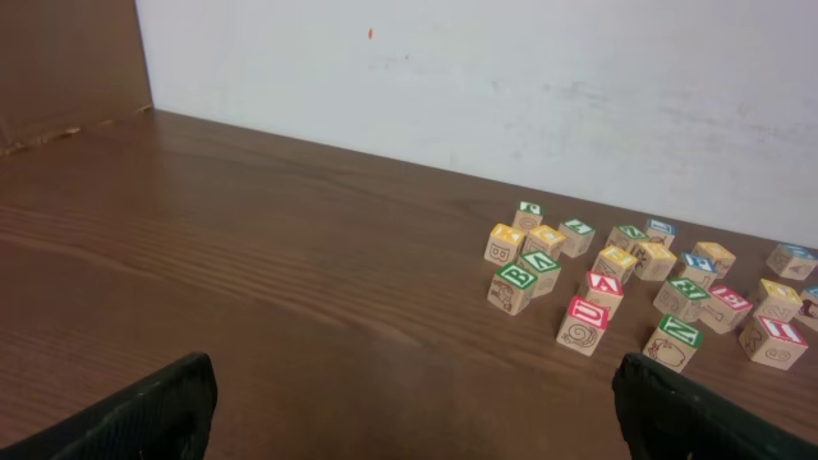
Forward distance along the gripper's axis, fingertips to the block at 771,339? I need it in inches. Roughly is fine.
8 in
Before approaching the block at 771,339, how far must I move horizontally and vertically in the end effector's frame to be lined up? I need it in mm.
303 mm right, 163 mm down
